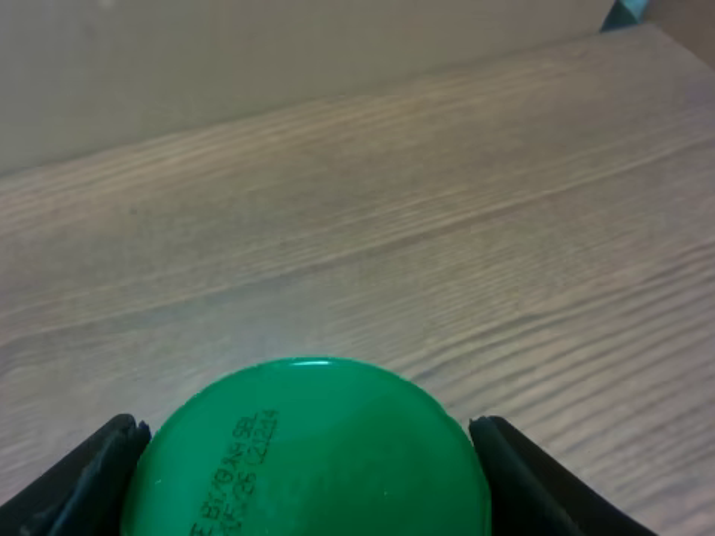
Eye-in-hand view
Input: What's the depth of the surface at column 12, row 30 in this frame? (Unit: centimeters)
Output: 28.6 centimeters
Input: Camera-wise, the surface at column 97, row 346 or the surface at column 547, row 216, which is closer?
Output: the surface at column 97, row 346
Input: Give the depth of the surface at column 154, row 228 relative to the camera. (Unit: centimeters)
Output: 34.5 centimeters
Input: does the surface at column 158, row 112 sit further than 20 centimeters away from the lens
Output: yes
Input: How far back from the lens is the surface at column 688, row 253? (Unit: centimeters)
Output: 36.3 centimeters
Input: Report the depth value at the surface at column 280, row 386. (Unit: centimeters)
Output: 8.6 centimeters
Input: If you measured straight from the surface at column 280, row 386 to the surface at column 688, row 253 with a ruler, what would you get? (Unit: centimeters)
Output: 37.6 centimeters
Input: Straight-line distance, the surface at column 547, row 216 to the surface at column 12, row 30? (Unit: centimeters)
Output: 38.7 centimeters
